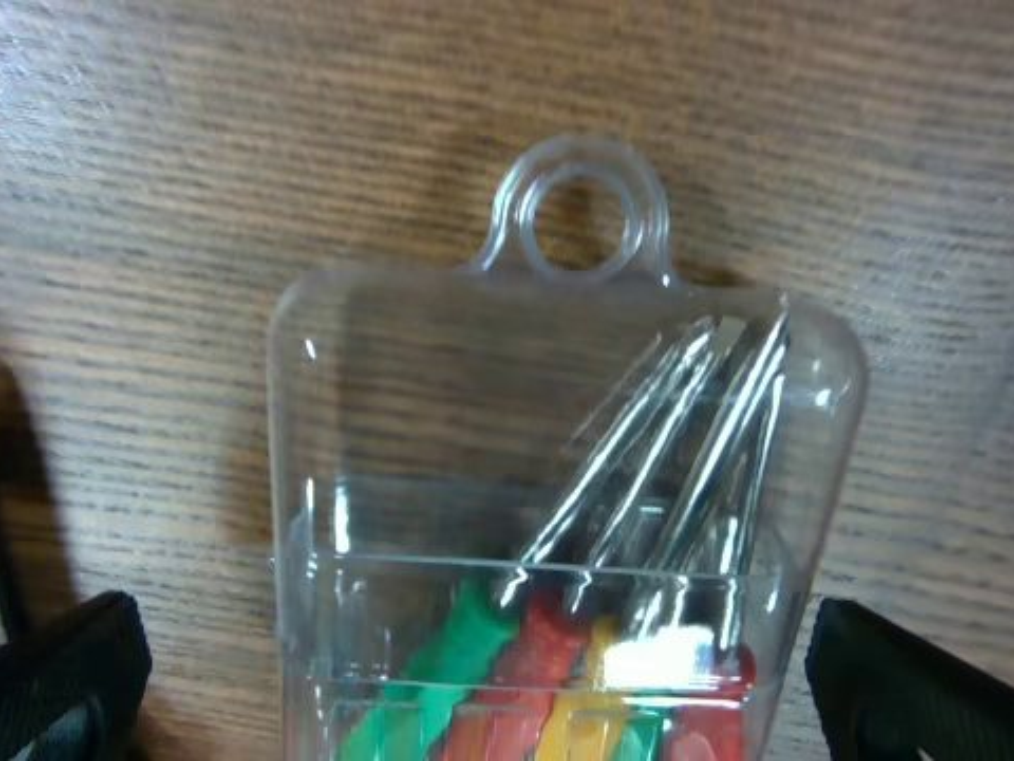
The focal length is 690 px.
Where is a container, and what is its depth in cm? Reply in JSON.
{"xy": [493, 643], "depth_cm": 10.2}
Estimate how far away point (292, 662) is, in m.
0.108
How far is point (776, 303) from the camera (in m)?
0.097
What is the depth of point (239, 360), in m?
0.102
